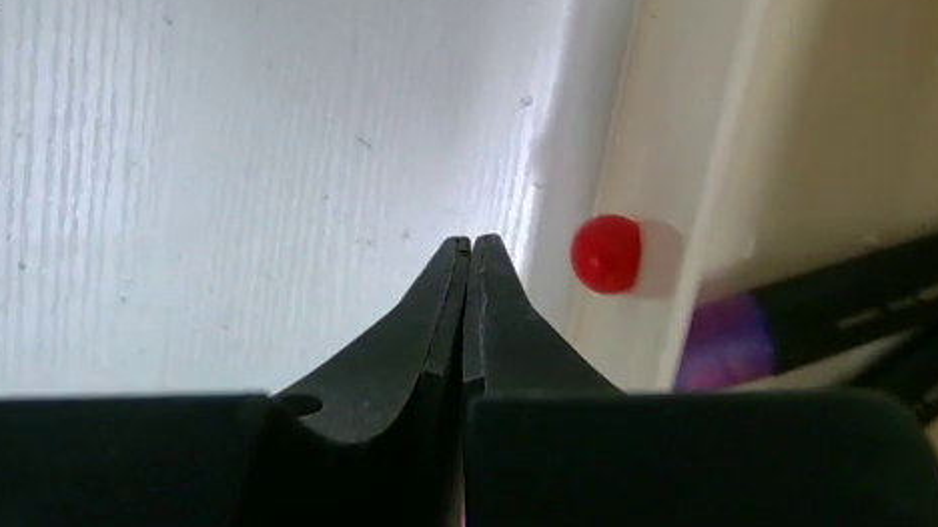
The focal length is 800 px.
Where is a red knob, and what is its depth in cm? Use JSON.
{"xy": [608, 241], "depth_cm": 18.4}
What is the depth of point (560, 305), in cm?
23.6
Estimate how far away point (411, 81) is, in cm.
21.3
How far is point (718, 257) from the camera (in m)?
0.24
